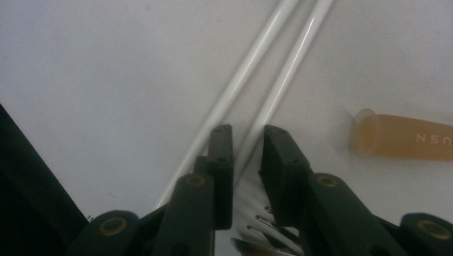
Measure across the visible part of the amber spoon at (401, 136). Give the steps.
Actual span ≈ 1.7 cm
Edges: (400, 158), (402, 118)
Apparent span = √((402 - 400)² + (158 - 118)²) = 40 px
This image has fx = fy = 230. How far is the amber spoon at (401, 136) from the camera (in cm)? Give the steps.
Depth = focal length · actual span / apparent span = 230 · 1.7 / 40 = 9.8 cm
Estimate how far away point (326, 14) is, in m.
0.11
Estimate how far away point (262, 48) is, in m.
0.11
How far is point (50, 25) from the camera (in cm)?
11.5
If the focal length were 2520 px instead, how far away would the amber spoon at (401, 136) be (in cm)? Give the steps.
Depth = focal length · actual span / apparent span = 2520 · 1.7 / 40 = 107.1 cm
